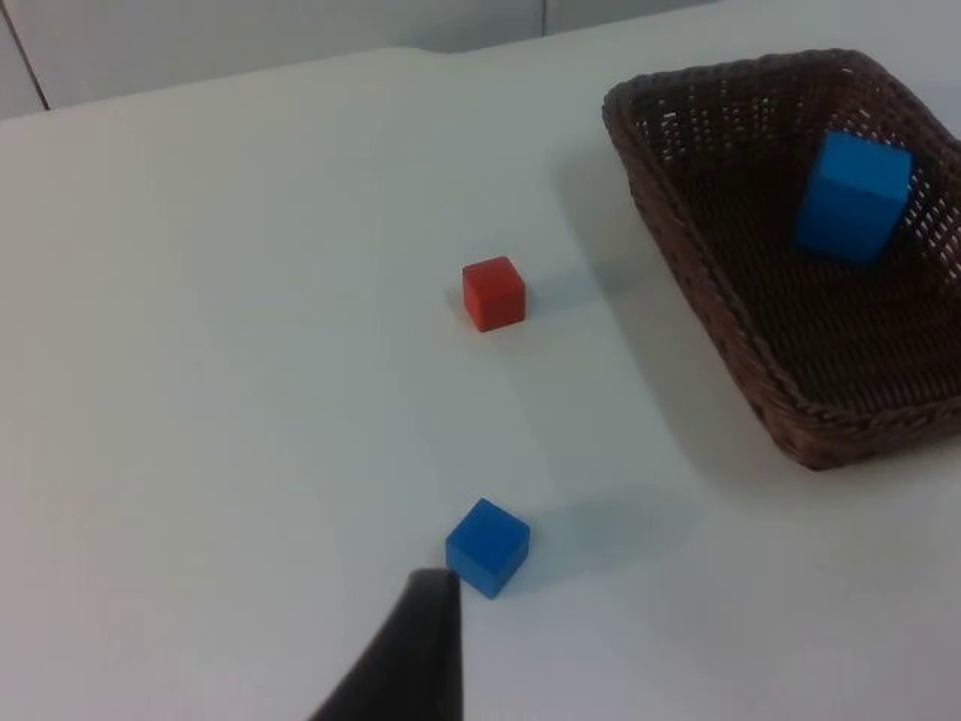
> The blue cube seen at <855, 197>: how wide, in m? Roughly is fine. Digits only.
0.05
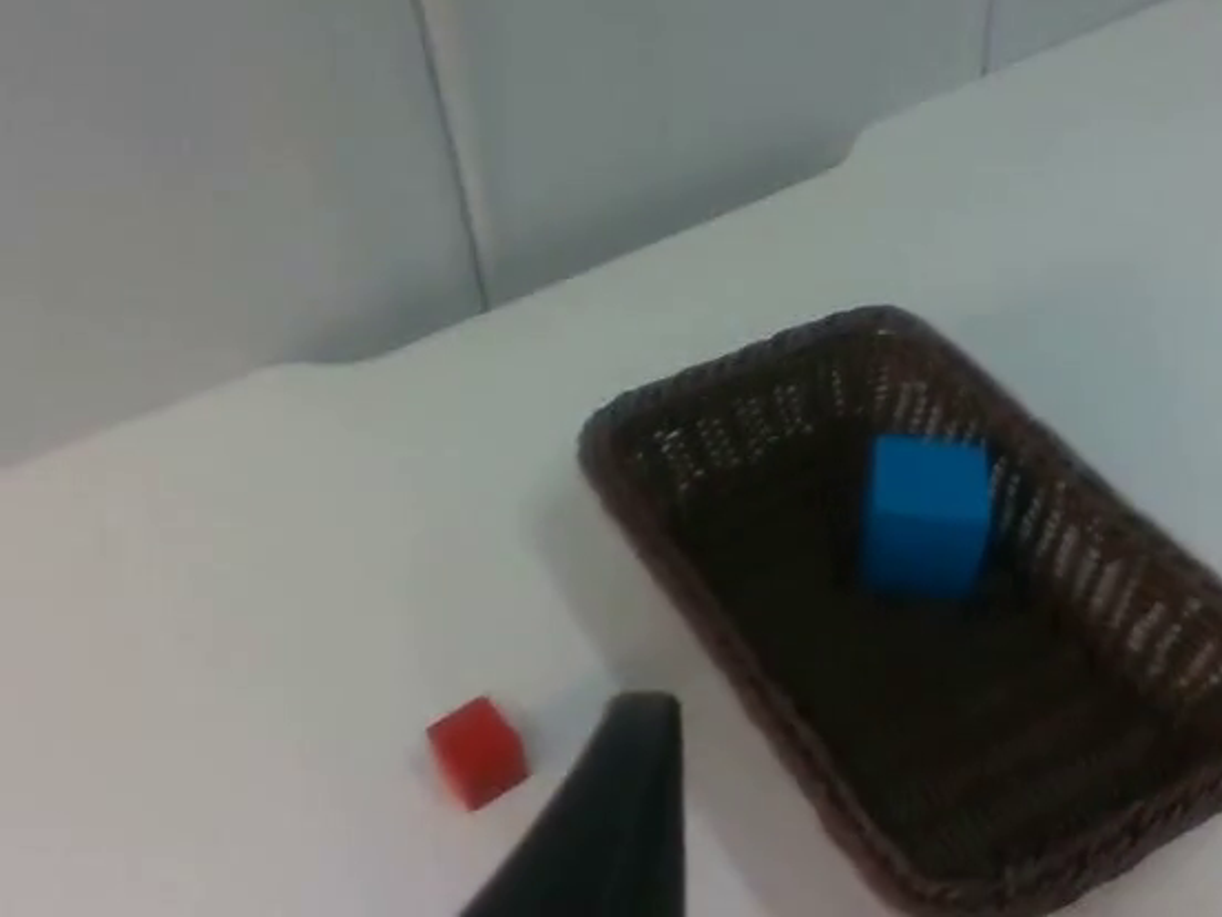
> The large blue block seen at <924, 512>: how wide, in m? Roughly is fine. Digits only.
0.06
